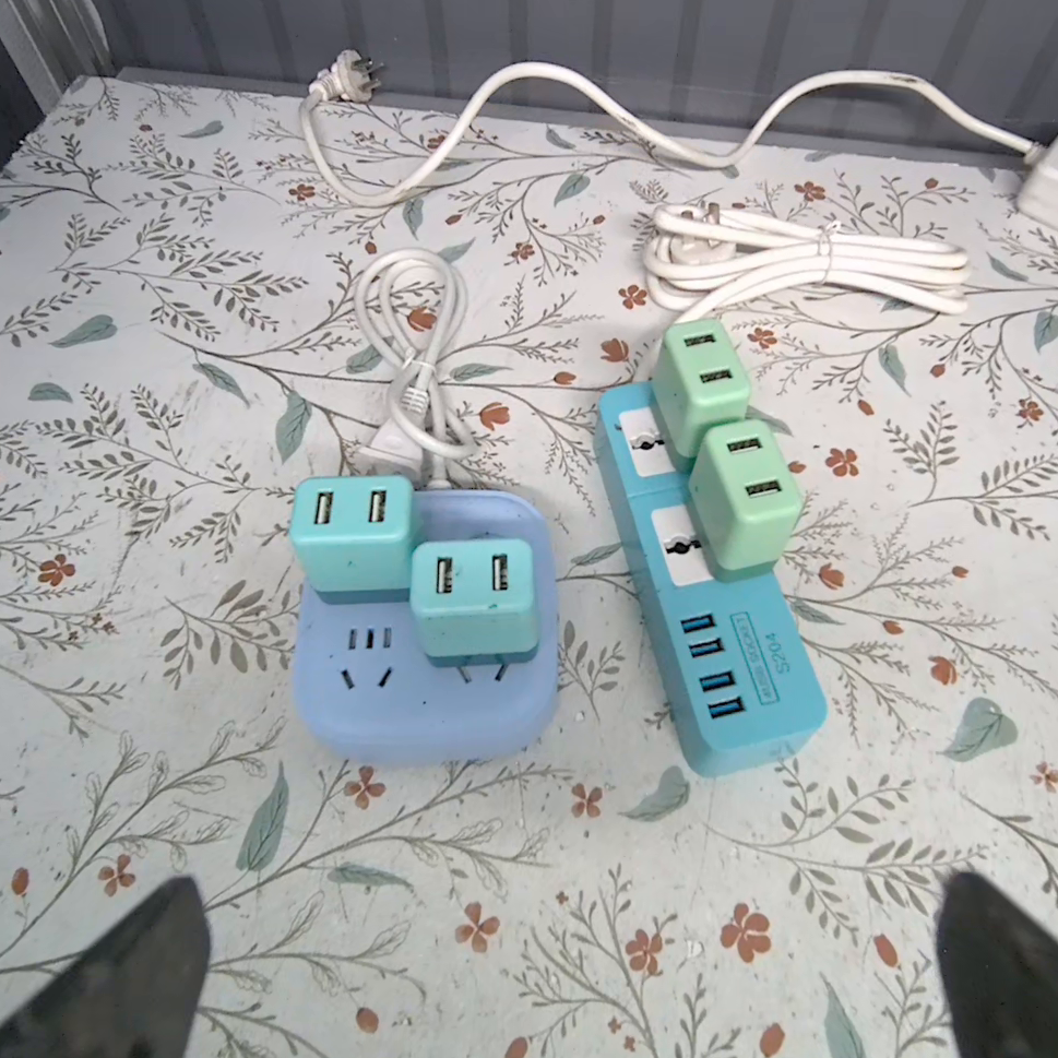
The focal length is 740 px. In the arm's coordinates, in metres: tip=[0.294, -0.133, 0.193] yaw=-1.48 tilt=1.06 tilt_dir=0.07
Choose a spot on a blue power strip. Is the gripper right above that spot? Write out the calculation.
Blue power strip: pixel (733, 658)
Where the gripper would land: (547, 991)
Gap right in the picture ≈ 0.068 m
Gap up in the picture ≈ 0.096 m
Picture right, in the arm's axes = (cos(yaw), sin(yaw)) = (cos(-1.48), sin(-1.48)) = (0.091, -0.996)
Picture up, in the arm's axes = (-sin(yaw), cos(yaw)) = (0.996, 0.091)
Move = gap right · picture right + gap up · picture up = 0.068 · (0.091, -0.996) + 0.096 · (0.996, 0.091) = (0.102, -0.059) m
Target = tip + move = (0.294, -0.133) + (0.102, -0.059) = (0.396, -0.192) m
Distance to move = √(0.102² + (-0.059)²) = 0.118 m
Lined up (within 0.02 m)? 0.118 ≥ 0.02, so no
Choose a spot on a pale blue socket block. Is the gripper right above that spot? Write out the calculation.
Pale blue socket block: pixel (354, 513)
Where the gripper would land: (547, 991)
Gap right in the picture ≈ -0.067 m
Gap up in the picture ≈ 0.127 m
Picture right, in the arm's axes = (cos(yaw), sin(yaw)) = (cos(-1.48), sin(-1.48)) = (0.091, -0.996)
Picture up, in the arm's axes = (-sin(yaw), cos(yaw)) = (0.996, 0.091)
Move = gap right · picture right + gap up · picture up = -0.067 · (0.091, -0.996) + 0.127 · (0.996, 0.091) = (0.120, 0.078) m
Target = tip + move = (0.294, -0.133) + (0.120, 0.078) = (0.414, -0.055) m
Distance to move = √(0.120² + 0.078²) = 0.143 m
Lined up (within 0.02 m)? 0.143 ≥ 0.02, so no
